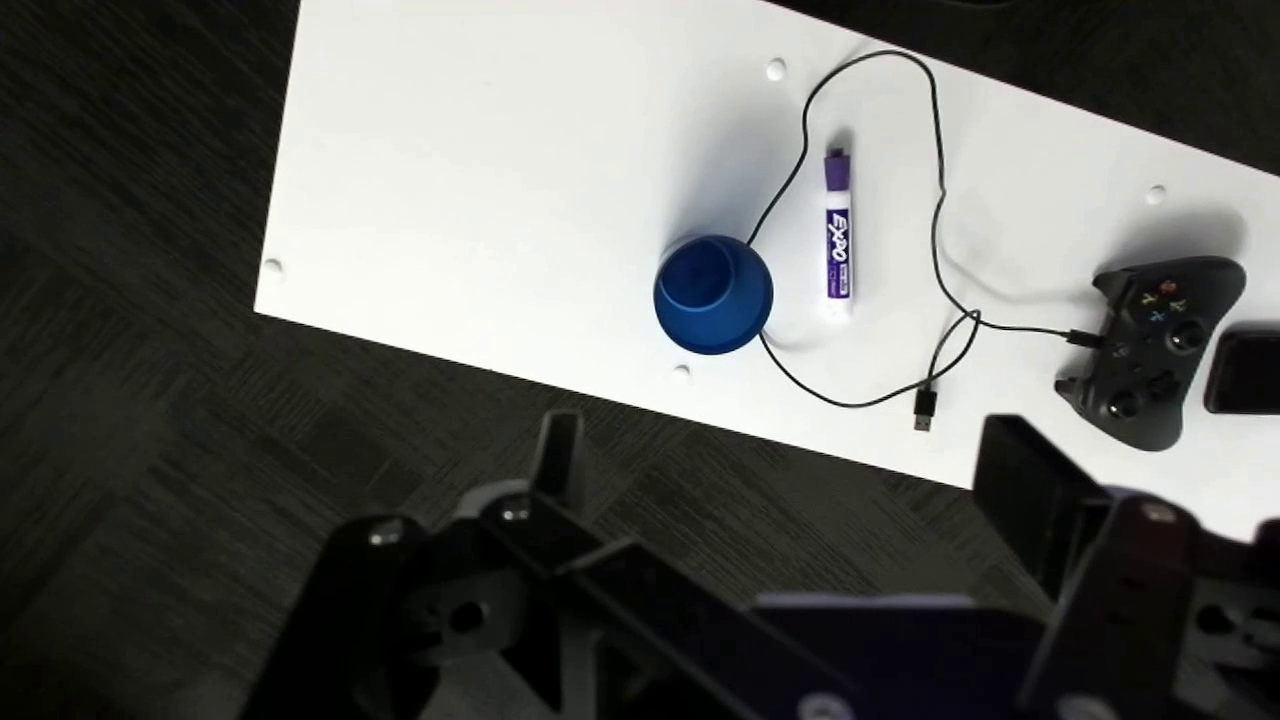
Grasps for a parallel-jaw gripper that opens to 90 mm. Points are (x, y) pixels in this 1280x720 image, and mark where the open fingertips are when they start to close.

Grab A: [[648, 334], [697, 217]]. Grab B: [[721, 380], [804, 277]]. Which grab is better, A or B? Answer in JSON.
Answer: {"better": "A", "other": "slips"}

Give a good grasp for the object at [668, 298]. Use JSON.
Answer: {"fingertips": [[655, 332], [762, 247]]}

